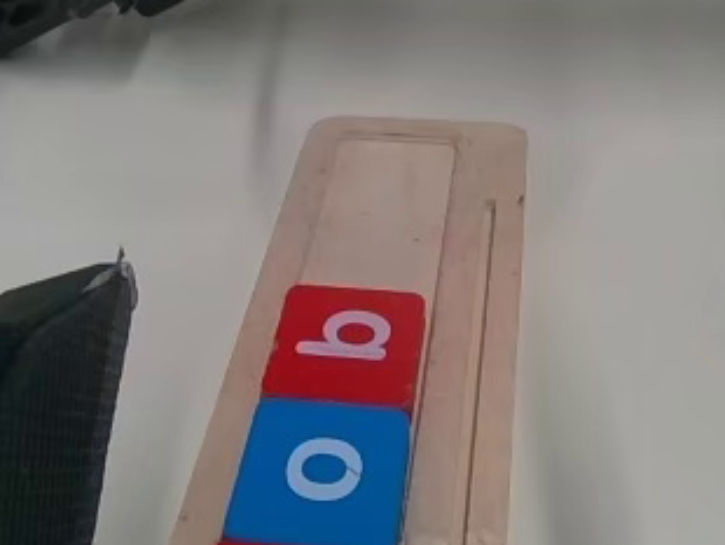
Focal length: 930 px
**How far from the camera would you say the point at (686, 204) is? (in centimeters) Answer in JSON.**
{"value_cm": 23.1}

